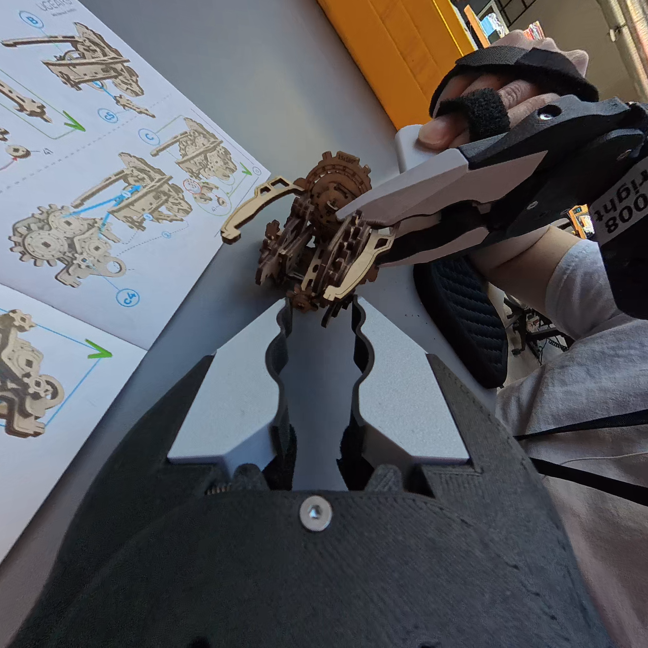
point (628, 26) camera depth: 418.2 cm
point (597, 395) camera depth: 28.5 cm
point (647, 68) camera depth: 420.8 cm
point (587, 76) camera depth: 458.2 cm
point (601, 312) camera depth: 32.2 cm
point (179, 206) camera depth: 14.8 cm
